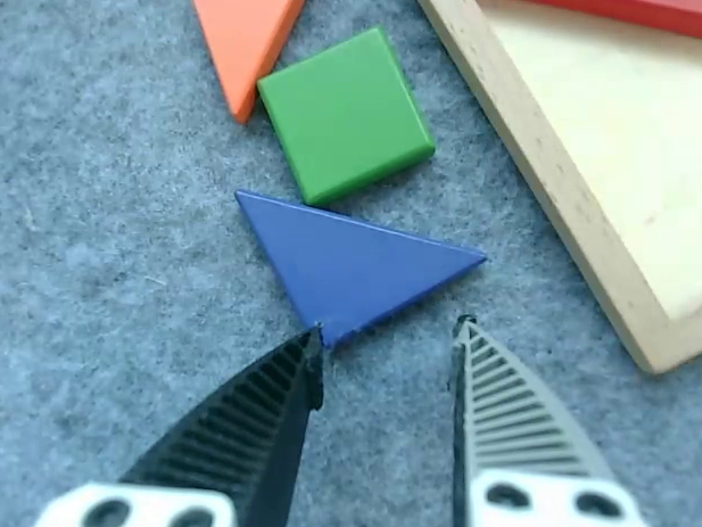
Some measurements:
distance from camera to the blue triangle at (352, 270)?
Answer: It's roughly 5 in from the lens.
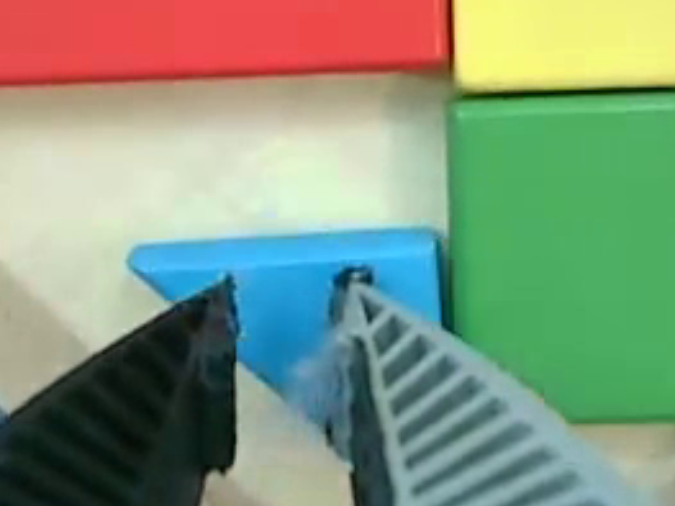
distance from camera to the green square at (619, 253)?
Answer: It's roughly 5 in from the lens.
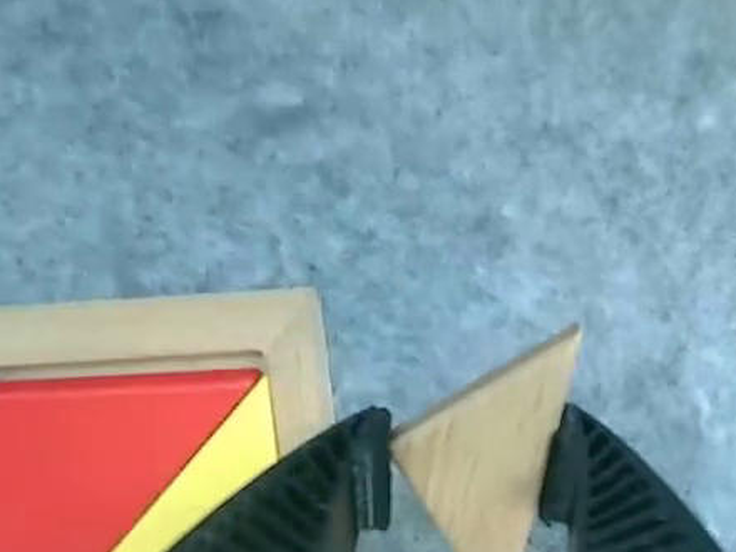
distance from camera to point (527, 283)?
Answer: It's roughly 5 in from the lens.
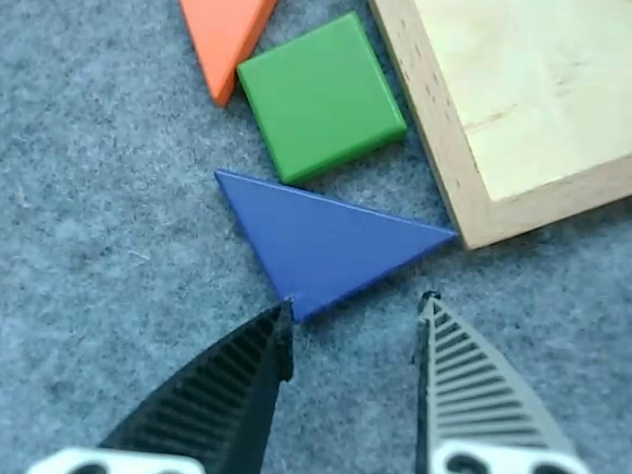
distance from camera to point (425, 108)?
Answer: It's roughly 5 in from the lens.
